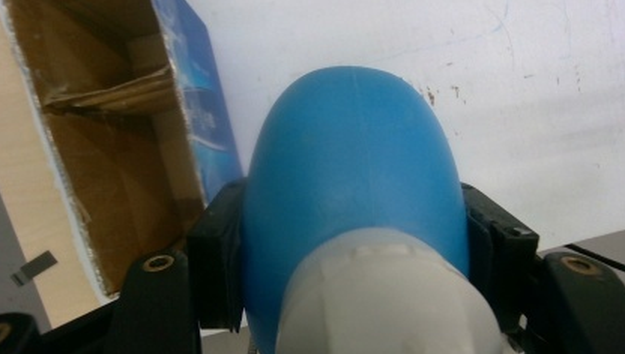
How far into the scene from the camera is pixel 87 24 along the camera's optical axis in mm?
309

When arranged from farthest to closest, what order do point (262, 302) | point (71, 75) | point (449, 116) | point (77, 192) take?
point (449, 116), point (71, 75), point (77, 192), point (262, 302)

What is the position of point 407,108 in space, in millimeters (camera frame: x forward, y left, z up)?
(87, -26, 18)

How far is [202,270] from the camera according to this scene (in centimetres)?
7.2

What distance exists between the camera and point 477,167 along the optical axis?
428 millimetres

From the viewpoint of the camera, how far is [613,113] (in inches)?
16.88

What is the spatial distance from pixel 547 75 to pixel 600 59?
0.07m

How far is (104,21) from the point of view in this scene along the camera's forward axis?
321 millimetres

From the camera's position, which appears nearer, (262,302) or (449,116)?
(262,302)

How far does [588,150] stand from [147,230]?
0.56 metres

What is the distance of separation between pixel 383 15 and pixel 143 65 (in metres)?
0.29

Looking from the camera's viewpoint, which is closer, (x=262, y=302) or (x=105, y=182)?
(x=262, y=302)

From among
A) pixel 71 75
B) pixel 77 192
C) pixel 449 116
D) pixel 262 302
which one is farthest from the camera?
pixel 449 116

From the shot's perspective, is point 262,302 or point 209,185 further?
point 209,185

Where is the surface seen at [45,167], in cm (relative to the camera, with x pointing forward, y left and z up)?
(40.3, 33.3, 1.2)

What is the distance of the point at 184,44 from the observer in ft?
0.90

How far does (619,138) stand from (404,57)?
0.31m

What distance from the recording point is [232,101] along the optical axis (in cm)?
40.2

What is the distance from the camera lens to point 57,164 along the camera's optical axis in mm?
239

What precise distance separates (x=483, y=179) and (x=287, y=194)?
1.391ft

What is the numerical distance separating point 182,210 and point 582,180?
532 millimetres

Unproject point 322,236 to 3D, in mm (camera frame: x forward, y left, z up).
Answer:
(70, -2, -13)

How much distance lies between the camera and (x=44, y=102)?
238 millimetres
